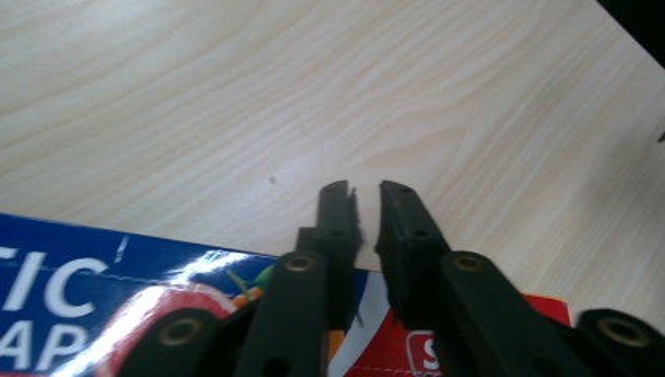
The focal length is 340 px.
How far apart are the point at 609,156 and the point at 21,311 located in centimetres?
31.7

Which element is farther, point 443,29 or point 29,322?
point 443,29

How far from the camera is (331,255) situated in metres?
0.079

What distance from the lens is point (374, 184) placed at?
17.2cm

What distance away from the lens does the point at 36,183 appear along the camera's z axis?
0.135 m

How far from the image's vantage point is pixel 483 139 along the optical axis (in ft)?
0.654

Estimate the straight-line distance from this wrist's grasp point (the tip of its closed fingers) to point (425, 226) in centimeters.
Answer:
3.4

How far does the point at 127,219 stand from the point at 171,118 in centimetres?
4.9

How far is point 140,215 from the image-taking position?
141mm

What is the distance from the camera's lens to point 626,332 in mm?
57

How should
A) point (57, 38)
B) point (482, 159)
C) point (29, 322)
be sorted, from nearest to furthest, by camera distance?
point (29, 322)
point (57, 38)
point (482, 159)

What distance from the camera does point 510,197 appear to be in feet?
0.628

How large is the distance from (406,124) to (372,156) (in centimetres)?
3.0

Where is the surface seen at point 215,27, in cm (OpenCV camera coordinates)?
(-6.1, -8.5, 17.8)

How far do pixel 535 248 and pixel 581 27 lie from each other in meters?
0.187

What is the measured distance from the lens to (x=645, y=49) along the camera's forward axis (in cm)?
26.7

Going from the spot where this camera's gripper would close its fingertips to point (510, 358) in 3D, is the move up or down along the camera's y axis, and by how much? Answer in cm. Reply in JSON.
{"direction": "down", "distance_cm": 1.7}

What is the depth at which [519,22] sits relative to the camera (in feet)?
0.788

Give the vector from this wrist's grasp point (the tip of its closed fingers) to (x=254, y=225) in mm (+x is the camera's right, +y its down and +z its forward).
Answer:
(-44, 9, 38)

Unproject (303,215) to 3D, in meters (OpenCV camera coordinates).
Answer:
(-0.014, 0.013, 0.158)

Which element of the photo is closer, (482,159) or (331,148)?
(331,148)

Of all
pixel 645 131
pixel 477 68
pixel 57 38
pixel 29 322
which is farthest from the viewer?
pixel 645 131

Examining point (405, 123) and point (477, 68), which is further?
point (477, 68)

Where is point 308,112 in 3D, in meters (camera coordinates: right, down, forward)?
(-0.013, -0.039, 0.176)

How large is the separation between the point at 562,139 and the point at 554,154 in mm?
15

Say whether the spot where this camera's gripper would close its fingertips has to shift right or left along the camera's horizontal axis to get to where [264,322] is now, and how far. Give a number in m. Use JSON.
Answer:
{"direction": "left", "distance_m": 0.021}

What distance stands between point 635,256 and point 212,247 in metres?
0.239
